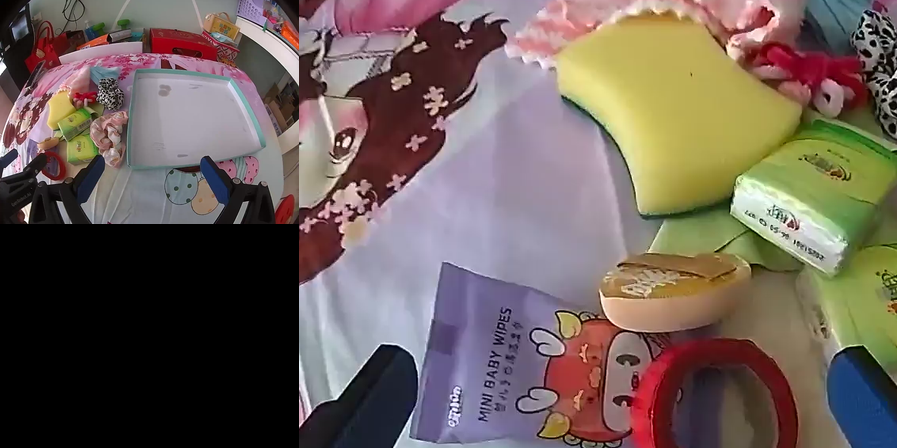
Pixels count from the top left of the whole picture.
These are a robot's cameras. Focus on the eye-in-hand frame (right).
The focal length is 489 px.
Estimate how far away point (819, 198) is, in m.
0.156
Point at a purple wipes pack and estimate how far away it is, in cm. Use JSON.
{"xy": [511, 364], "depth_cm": 14.9}
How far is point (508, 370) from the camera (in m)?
0.148
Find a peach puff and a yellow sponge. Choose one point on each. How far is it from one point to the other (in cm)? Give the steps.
Peach puff: at (674, 290), depth ≈ 14.0 cm
Yellow sponge: at (674, 103), depth ≈ 18.8 cm
Offset across the image ≈ 6.6 cm
Depth offset = 18.8 − 14.0 = 4.8 cm
Straight-line distance = √(offset across the image² + depth offset²) = √(6.6² + 4.8²) = 8.2 cm
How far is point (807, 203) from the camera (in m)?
0.154
